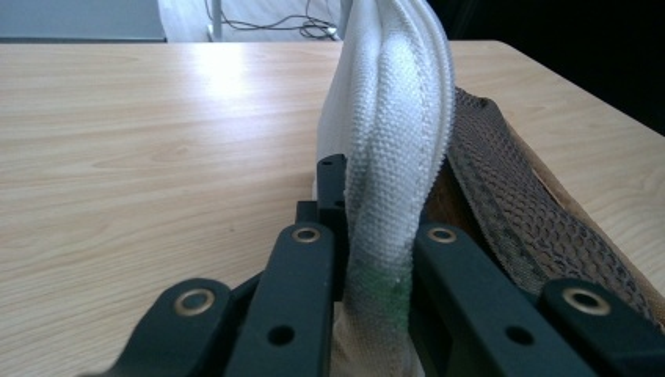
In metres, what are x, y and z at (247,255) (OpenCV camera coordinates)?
(-0.056, 0.043, 0.222)

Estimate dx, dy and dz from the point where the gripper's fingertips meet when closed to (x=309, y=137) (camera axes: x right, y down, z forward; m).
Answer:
(-0.032, -0.051, 0.212)

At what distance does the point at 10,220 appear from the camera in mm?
206

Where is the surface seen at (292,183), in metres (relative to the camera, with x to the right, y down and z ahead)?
(-0.033, -0.005, 0.277)

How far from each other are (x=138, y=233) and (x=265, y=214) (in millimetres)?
83

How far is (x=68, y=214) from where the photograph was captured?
0.711ft

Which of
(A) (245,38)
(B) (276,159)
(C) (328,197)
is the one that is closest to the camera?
(C) (328,197)

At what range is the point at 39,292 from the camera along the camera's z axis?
18.1 centimetres

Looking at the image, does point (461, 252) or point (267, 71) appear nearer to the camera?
point (461, 252)

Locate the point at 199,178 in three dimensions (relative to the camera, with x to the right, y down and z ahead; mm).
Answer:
(-102, -8, 260)

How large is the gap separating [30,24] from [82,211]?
1806mm

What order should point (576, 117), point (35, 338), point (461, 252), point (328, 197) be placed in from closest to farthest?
1. point (461, 252)
2. point (328, 197)
3. point (35, 338)
4. point (576, 117)

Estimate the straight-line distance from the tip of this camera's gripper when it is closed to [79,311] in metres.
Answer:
0.170

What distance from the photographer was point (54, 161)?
0.803 ft

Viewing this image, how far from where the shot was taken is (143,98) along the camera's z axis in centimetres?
31.7

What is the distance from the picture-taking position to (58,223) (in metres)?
0.211

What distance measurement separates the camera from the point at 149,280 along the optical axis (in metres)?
0.197

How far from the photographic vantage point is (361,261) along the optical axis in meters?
0.081

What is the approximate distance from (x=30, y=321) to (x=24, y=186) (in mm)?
103

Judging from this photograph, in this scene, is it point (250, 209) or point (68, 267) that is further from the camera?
point (250, 209)

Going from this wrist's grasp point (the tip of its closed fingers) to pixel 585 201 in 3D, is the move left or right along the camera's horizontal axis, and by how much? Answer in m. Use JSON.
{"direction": "right", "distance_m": 0.245}

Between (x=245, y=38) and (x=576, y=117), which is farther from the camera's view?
(x=245, y=38)

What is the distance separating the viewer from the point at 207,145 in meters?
0.289

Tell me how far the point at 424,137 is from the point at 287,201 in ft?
0.629

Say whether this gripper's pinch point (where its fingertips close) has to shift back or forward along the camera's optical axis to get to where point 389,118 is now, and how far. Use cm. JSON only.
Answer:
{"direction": "back", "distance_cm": 3.3}

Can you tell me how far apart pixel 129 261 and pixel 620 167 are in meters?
0.514

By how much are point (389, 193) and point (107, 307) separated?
18.2 cm
